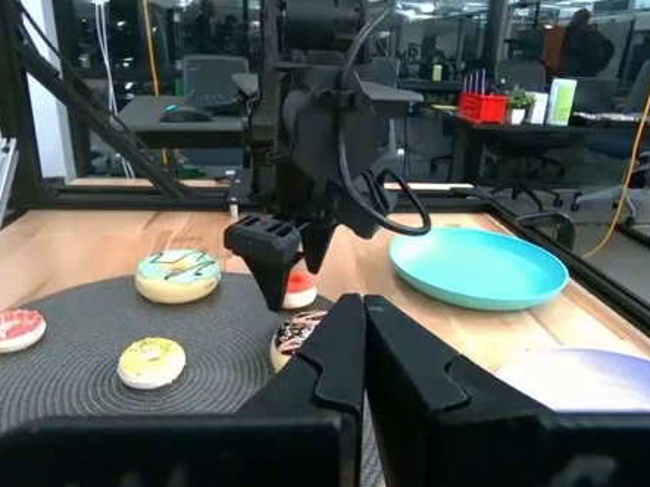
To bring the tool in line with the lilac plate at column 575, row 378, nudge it right.
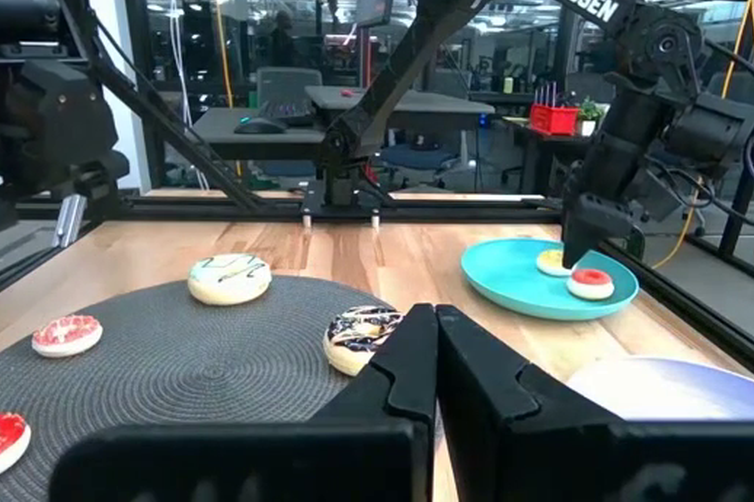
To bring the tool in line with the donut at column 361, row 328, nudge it left.
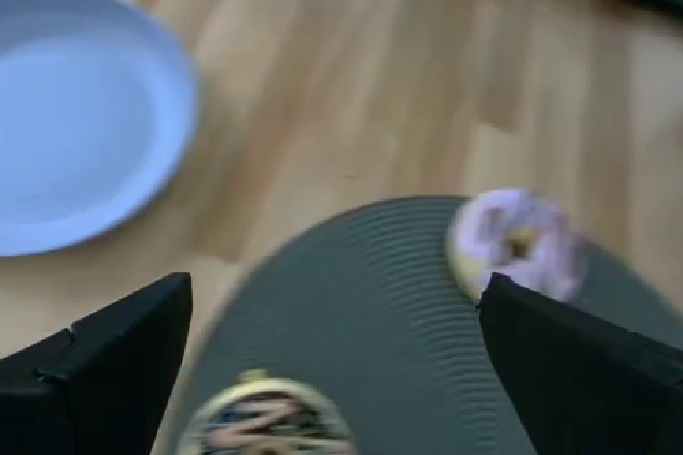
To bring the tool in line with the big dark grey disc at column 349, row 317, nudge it right.
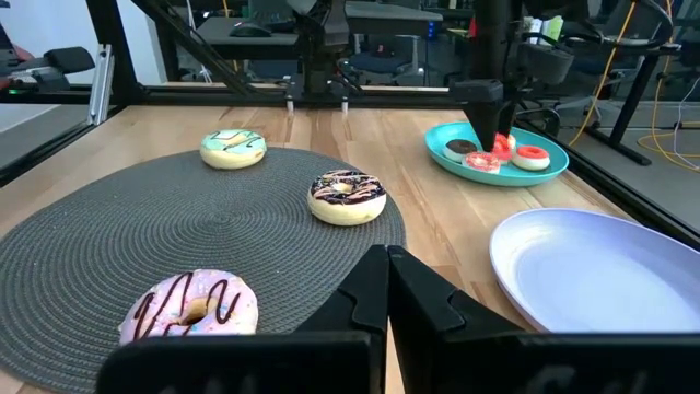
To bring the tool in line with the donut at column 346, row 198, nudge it left.
